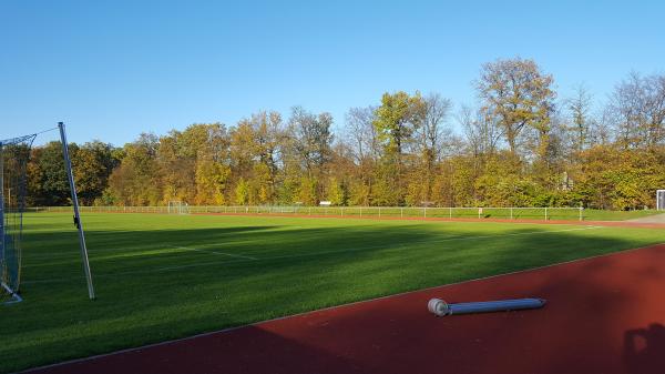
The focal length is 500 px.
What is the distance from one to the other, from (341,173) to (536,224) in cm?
3425

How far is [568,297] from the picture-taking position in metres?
8.95

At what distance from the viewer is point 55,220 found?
155ft

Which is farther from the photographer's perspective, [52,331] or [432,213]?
[432,213]

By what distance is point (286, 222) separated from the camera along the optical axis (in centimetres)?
3756

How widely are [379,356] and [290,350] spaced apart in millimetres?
1074

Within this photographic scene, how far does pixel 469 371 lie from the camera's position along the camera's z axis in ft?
17.3

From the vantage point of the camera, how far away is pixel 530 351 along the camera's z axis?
5.95 metres

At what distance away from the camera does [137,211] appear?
7512cm

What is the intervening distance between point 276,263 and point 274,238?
28.9ft

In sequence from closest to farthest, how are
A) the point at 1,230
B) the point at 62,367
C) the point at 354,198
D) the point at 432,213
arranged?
the point at 62,367 < the point at 1,230 < the point at 432,213 < the point at 354,198

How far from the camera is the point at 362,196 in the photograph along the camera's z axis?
5784 cm

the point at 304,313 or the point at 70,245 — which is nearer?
the point at 304,313

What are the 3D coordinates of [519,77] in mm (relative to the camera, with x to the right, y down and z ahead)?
(18900, -11104, 50531)

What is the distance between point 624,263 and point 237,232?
18557mm

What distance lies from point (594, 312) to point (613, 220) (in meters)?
27.9

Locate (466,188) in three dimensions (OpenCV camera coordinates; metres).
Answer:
(13.30, 0.11, 49.72)

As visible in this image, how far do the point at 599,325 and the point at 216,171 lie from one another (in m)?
71.4

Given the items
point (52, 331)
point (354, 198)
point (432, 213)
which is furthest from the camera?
point (354, 198)

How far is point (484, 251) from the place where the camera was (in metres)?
16.1

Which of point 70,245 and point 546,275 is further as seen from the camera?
point 70,245

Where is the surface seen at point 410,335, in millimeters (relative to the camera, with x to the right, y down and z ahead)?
(1032, 1962, 6598)

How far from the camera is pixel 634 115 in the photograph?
46375mm
